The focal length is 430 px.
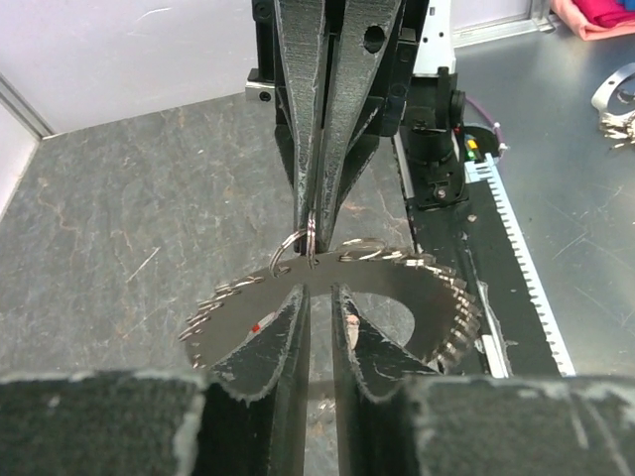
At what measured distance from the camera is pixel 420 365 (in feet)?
0.27

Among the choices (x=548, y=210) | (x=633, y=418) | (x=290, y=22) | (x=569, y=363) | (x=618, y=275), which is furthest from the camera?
(x=548, y=210)

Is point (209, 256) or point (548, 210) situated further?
point (209, 256)

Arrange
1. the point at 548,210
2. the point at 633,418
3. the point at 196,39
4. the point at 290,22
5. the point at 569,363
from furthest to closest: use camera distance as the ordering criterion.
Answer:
the point at 196,39 → the point at 548,210 → the point at 569,363 → the point at 290,22 → the point at 633,418

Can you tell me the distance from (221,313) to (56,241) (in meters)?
0.66

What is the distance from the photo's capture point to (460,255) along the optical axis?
20.68 inches

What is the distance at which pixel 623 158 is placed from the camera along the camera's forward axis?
0.55 meters

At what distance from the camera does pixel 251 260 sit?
59.5 cm

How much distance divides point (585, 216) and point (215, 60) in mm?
684

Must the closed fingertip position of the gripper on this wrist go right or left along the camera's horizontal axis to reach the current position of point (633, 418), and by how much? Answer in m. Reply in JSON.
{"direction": "right", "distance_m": 0.023}

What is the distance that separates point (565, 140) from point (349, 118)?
55.6 centimetres

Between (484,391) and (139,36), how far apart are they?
903 millimetres

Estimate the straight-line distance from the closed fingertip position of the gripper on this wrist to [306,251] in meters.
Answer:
0.02

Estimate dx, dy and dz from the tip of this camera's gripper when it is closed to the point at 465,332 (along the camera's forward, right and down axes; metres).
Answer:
(0.013, 0.056, 0.017)

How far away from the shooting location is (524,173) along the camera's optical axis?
575mm

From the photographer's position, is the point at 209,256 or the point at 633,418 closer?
the point at 633,418

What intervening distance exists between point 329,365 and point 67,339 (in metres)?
0.37

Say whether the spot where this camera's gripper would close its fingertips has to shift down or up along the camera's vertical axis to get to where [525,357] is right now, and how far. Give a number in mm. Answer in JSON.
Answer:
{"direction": "down", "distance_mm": 105}

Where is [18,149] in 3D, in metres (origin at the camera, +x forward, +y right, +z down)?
(0.874, -0.607, -0.180)

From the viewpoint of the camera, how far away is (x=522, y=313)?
466mm

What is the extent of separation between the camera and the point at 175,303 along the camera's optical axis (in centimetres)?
58.1

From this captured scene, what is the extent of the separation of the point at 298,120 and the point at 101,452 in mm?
141

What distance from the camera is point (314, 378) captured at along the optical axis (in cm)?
48.1

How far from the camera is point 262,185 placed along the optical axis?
26.52 inches

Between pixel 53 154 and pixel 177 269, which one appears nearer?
pixel 177 269

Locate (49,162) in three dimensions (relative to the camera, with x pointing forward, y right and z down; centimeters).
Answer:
(84.6, -52.7, -14.9)

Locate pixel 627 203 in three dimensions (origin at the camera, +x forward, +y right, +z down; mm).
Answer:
(513, 379, -42)
